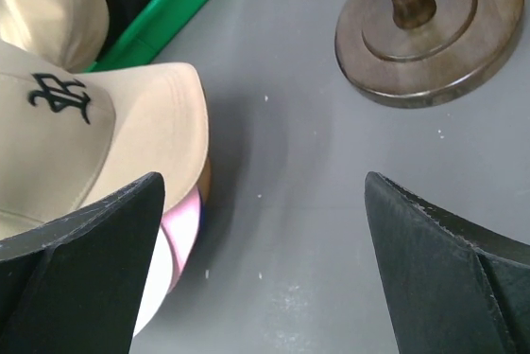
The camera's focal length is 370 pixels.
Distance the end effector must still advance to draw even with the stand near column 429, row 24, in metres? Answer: approximately 0.174 metres
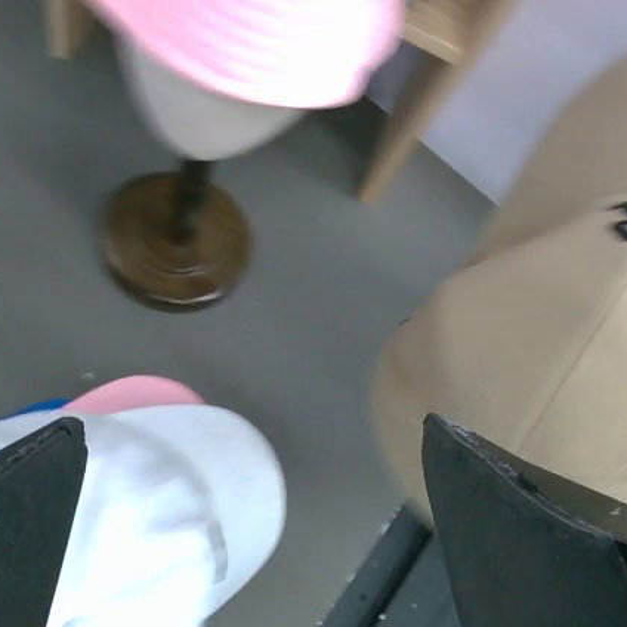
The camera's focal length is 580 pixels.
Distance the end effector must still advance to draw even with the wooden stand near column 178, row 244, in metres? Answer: approximately 0.368 metres
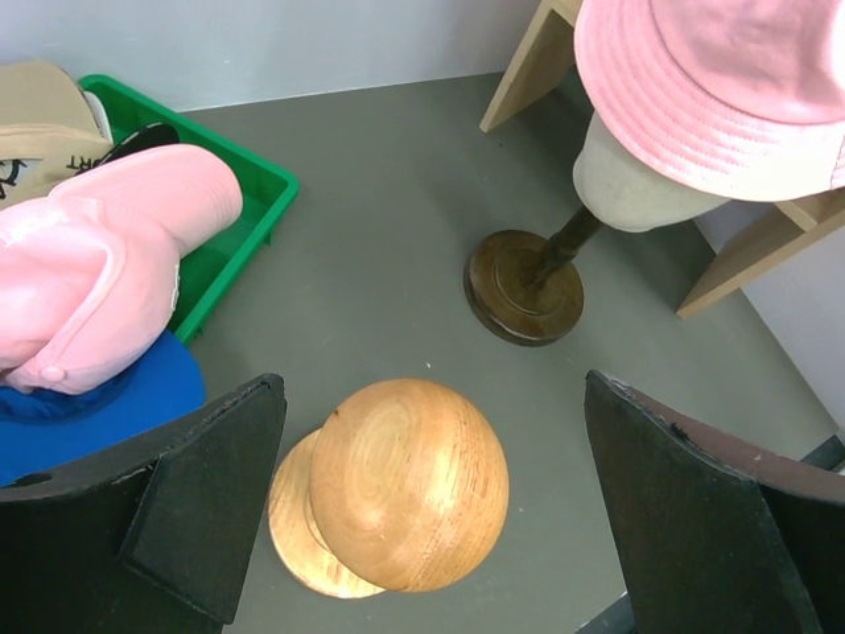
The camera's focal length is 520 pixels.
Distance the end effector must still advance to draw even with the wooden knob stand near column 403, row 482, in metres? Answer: approximately 0.030 metres
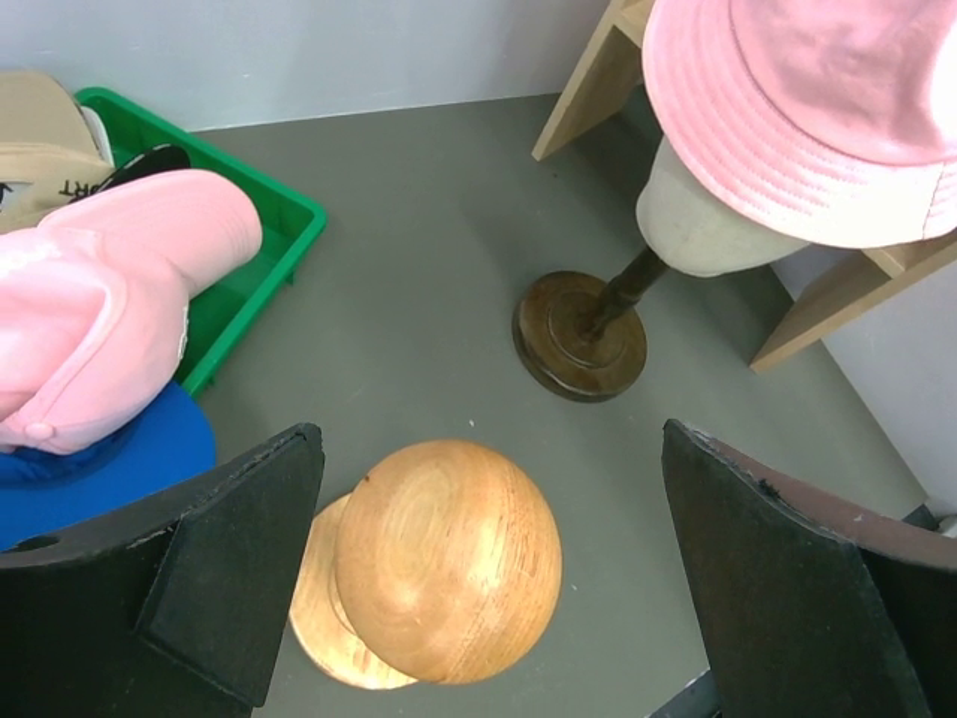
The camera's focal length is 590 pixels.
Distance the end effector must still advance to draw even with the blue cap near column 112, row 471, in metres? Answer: approximately 0.107 metres
